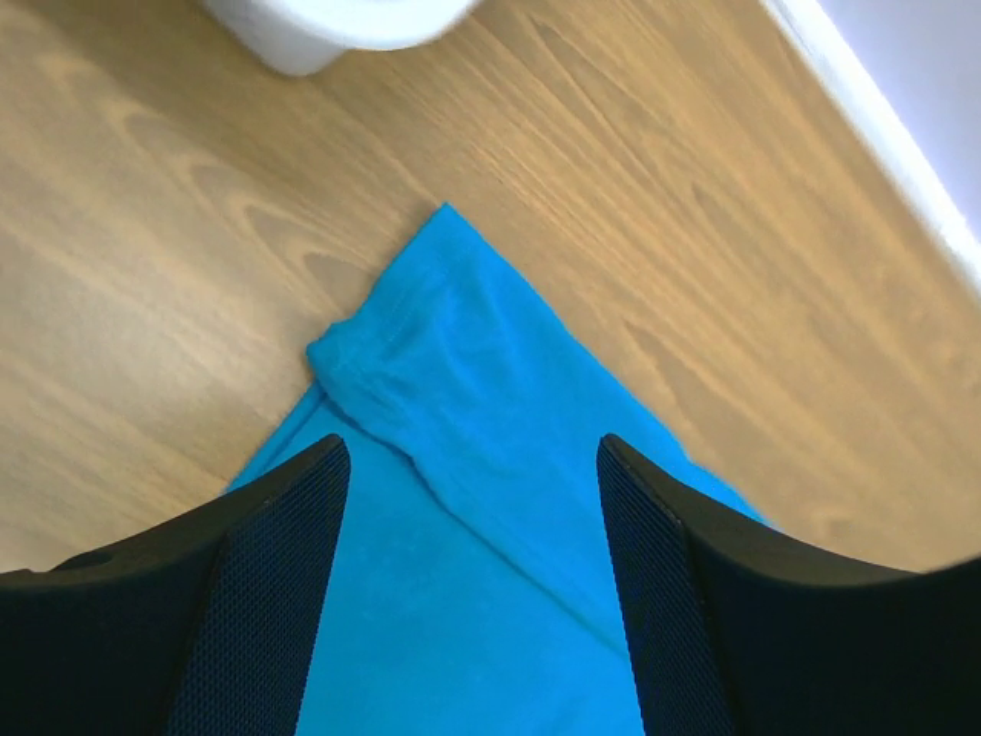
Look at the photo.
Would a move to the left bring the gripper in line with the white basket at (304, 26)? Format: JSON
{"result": true}

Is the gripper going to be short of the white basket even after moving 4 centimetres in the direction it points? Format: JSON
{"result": true}

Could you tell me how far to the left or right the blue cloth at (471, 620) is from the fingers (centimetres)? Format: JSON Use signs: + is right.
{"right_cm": -0.4}

